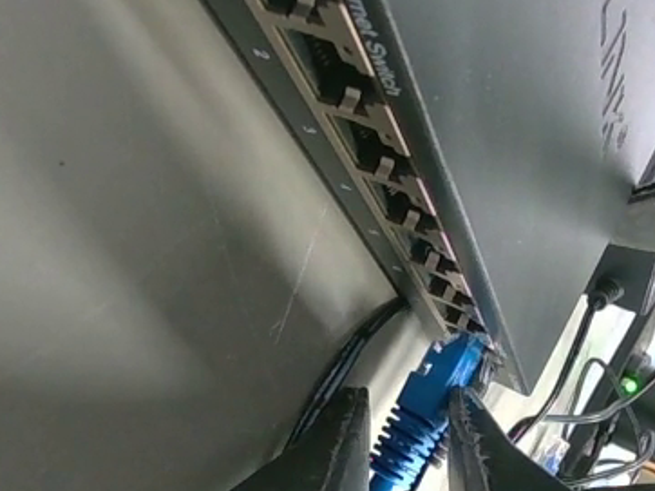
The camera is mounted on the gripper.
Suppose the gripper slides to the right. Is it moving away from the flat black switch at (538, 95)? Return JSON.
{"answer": false}
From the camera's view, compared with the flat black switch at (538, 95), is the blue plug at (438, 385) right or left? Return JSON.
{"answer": "left"}
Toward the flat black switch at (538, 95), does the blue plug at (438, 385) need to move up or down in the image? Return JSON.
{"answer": "up"}
